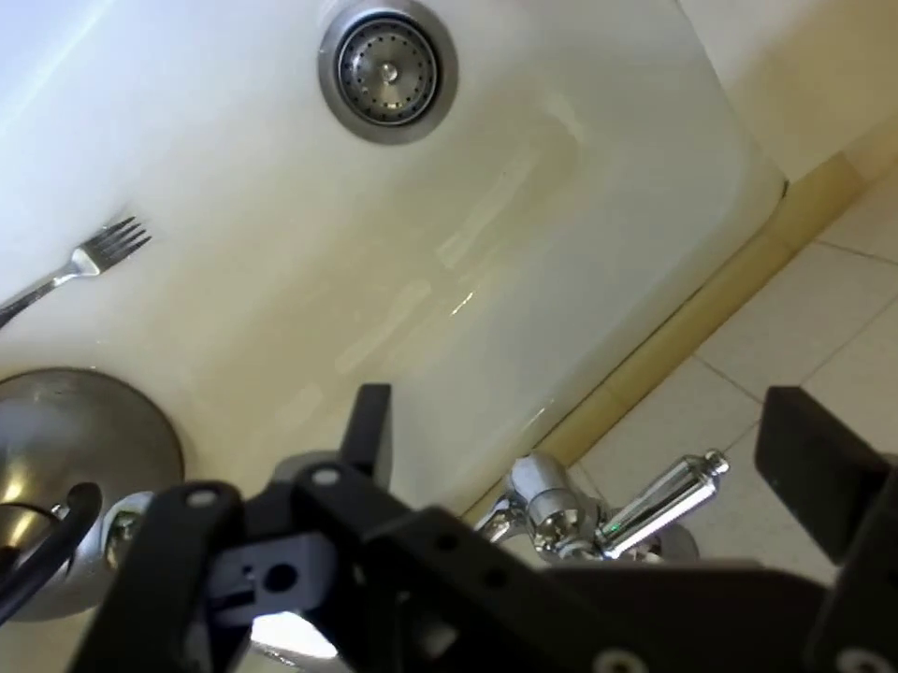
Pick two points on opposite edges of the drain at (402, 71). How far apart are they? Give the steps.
True size ≈ 11.0 cm
Edge pixels: (319, 71), (455, 71)
Size in the image = 455 − 319 = 136 px
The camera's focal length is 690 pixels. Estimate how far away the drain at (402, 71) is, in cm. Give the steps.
Depth = focal length × true size ÷ size in the image = 690 × 11.0 ÷ 136 = 55.8 cm
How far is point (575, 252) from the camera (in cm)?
60.0
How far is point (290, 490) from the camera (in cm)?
11.3
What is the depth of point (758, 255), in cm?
47.1
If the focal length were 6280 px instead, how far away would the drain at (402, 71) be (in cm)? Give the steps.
Depth = focal length × true size ÷ size in the image = 6280 × 11.0 ÷ 136 = 507.9 cm
